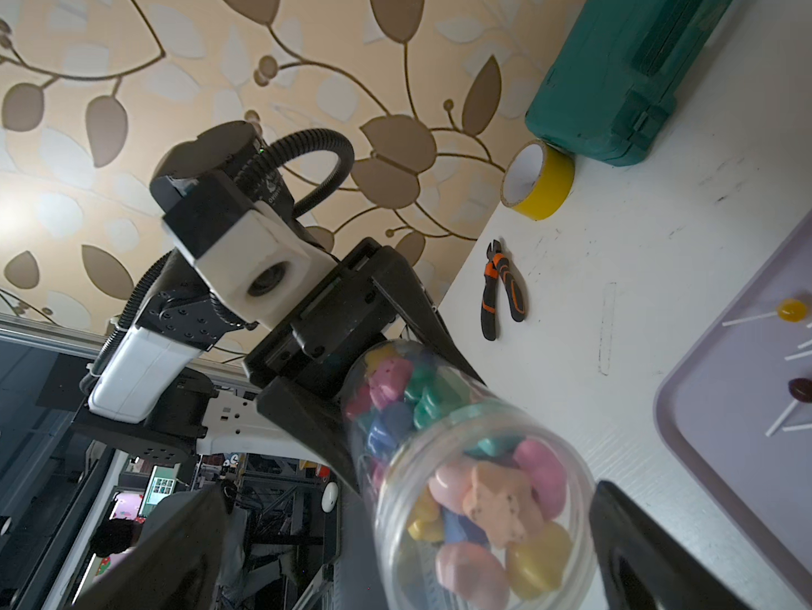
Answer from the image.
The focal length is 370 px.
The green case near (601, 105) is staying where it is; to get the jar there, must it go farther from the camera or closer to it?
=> farther
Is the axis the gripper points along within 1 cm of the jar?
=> no
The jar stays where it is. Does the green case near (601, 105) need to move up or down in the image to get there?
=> down
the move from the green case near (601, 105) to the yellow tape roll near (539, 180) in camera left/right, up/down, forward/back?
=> 3 cm to the left, 5 cm down, 8 cm forward
